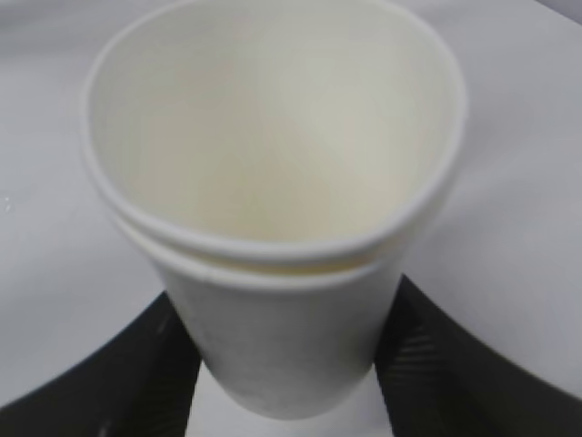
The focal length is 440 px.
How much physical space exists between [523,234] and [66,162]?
258mm

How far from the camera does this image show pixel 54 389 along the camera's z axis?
6.9 cm

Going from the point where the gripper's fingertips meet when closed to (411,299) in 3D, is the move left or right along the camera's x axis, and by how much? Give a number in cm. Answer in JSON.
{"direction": "right", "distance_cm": 2.7}

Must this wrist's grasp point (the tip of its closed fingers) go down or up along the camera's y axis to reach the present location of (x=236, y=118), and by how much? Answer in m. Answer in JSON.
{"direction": "up", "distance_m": 0.045}

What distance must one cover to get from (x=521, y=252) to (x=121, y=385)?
0.644ft

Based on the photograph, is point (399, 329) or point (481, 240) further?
point (481, 240)

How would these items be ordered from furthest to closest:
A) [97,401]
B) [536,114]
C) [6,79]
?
[6,79], [536,114], [97,401]

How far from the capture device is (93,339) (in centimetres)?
19.8

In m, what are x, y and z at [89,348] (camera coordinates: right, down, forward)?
(-0.088, 0.064, 0.196)

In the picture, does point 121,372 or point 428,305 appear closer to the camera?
point 121,372

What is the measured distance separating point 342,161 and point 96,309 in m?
0.152

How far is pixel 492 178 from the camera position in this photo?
0.799 feet

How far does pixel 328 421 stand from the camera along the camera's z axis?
0.170m

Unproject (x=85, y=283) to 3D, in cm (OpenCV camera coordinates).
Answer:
(-10.0, 3.9, 21.7)

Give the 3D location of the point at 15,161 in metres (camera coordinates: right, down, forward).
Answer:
(-0.170, -0.025, 0.276)

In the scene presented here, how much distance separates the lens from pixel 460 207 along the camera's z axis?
0.762 feet

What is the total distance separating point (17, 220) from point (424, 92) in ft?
0.788

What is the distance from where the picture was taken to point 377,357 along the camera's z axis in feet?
0.369

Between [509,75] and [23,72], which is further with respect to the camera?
[23,72]

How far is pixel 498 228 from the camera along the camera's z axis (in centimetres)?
22.2

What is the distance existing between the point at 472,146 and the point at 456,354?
207 mm

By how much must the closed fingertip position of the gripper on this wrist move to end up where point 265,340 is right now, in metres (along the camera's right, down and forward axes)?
(-0.004, -0.001, -0.042)

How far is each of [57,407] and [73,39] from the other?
0.374 m

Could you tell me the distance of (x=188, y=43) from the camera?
90mm

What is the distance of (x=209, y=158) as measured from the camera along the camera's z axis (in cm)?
11.0

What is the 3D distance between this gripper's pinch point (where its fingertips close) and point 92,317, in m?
0.126

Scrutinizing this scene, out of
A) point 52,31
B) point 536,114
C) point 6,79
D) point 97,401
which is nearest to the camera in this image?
point 97,401
